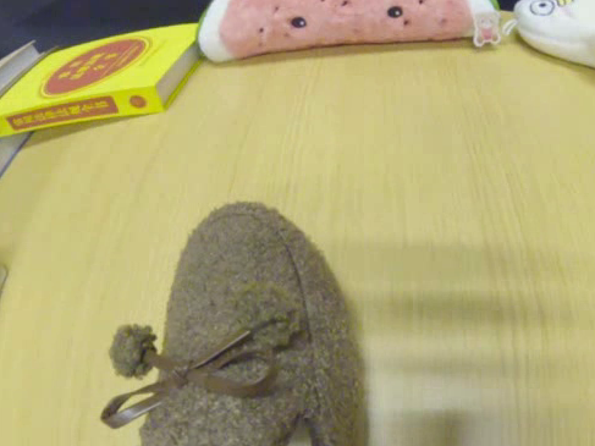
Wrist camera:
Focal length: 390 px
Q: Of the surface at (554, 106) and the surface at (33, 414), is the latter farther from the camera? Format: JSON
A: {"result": false}
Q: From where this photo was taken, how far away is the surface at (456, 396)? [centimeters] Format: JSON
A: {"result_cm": 15.3}
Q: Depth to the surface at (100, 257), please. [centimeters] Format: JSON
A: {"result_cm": 25.8}
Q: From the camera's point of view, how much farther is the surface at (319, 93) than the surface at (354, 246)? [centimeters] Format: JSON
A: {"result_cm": 12.0}
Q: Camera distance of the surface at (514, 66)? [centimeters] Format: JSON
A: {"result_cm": 34.2}
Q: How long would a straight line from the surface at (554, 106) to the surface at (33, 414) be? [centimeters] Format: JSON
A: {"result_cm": 49.7}
